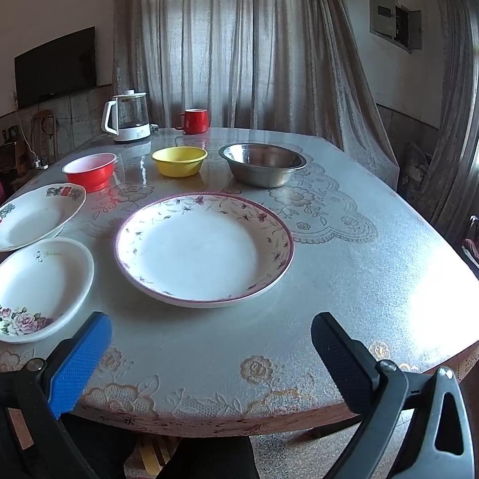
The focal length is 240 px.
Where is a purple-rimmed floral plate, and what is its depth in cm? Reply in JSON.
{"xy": [204, 248], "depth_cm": 29.6}
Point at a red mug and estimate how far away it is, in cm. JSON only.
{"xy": [194, 121], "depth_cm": 78.4}
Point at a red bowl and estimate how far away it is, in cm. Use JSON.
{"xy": [91, 171], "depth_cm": 39.2}
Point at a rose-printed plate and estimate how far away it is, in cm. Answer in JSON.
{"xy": [36, 290], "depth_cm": 22.4}
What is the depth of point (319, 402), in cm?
14.9
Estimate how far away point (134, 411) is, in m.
0.146
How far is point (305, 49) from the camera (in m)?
1.356
